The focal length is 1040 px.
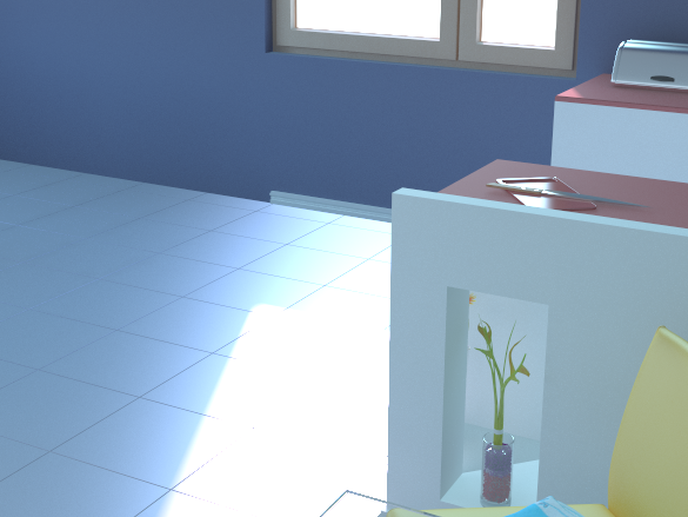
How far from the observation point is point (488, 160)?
4383 mm

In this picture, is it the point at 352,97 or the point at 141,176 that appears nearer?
the point at 352,97

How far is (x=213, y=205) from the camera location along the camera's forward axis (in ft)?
16.2

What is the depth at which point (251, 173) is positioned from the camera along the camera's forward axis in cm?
501

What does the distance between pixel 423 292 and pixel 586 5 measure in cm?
226

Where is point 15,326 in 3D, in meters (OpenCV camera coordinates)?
(-1.09, 0.22, 3.54)

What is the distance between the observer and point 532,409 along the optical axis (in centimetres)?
251

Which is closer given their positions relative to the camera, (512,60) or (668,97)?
(668,97)

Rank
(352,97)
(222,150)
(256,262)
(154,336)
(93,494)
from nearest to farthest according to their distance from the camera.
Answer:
(93,494) → (154,336) → (256,262) → (352,97) → (222,150)

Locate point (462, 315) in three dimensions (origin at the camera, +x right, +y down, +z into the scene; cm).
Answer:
(25, 12, 223)

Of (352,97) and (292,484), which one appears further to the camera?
(352,97)

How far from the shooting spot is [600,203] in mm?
2245

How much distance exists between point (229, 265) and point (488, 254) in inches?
86.8

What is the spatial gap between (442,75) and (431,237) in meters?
2.40

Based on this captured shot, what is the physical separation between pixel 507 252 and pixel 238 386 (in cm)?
130

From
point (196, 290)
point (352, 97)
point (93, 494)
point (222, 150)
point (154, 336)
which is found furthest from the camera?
point (222, 150)

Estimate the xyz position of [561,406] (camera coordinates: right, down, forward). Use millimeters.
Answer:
(433, 294, 2074)

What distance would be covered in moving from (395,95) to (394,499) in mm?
2504

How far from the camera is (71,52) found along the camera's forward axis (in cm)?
534

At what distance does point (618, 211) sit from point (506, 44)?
2221mm

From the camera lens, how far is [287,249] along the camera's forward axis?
14.2 ft

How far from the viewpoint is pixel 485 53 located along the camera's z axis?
4302 mm

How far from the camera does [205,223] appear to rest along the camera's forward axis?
4680 mm
